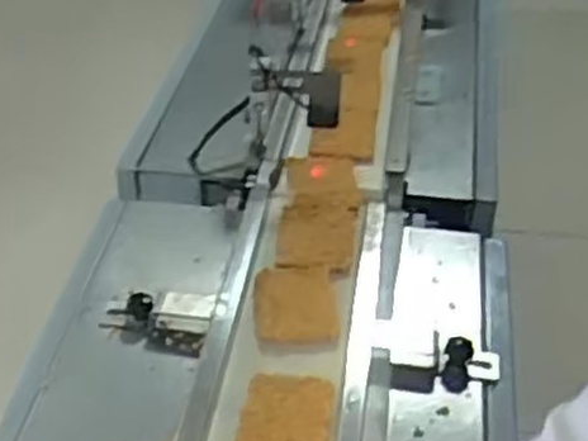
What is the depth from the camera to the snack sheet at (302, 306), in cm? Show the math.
Edge pixels: (254, 306), (338, 306)
Physical span across the view ≈ 7.3 cm
Apparent span = 338 − 254 = 84 px
Focal length ≈ 920 px
Distance = focal length × physical span ÷ apparent span = 920 × 7.3 ÷ 84 = 80.0 cm
